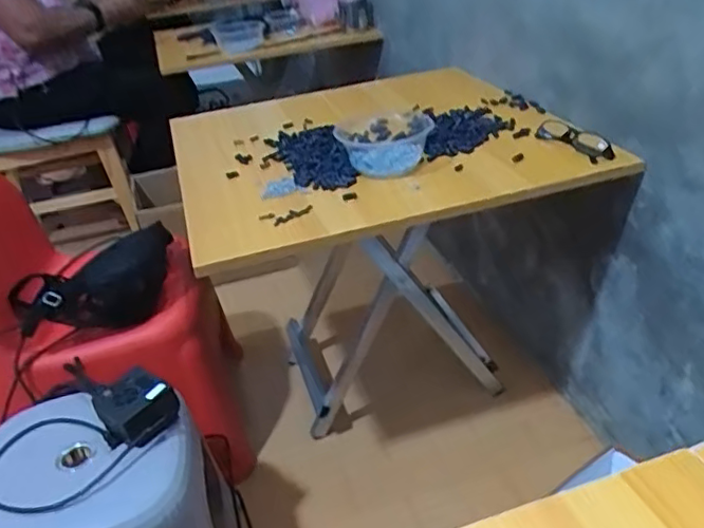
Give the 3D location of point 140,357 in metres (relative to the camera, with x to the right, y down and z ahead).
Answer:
(-0.337, 0.149, 1.002)

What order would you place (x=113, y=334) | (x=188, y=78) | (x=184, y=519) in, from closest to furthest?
1. (x=184, y=519)
2. (x=113, y=334)
3. (x=188, y=78)

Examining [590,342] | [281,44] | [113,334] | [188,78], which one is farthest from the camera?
[188,78]

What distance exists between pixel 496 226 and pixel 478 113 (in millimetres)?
303

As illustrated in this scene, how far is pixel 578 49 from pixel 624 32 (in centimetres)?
13.0

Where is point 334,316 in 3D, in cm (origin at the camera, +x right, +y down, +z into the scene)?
(-4.1, 12.3, 148.5)

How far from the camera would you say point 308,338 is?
1380mm

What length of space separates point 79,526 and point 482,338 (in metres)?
1.020

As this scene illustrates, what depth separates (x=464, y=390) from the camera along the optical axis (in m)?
1.243

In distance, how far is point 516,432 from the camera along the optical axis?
1109 millimetres

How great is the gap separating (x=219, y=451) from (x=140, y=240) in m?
0.354

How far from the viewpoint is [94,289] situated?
0.994m

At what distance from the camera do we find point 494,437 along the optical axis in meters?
1.115

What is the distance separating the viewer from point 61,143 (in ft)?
5.482

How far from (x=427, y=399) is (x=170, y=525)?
66.1 centimetres

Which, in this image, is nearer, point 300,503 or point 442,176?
point 442,176

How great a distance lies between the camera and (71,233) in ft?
6.883

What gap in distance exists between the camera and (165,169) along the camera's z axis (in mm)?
1706

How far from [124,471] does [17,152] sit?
126.0 cm

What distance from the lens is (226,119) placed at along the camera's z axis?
1.140 metres

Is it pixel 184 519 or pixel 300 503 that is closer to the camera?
pixel 184 519

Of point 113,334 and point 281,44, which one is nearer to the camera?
point 113,334

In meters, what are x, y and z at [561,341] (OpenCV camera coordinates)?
(0.395, 0.146, 1.185)
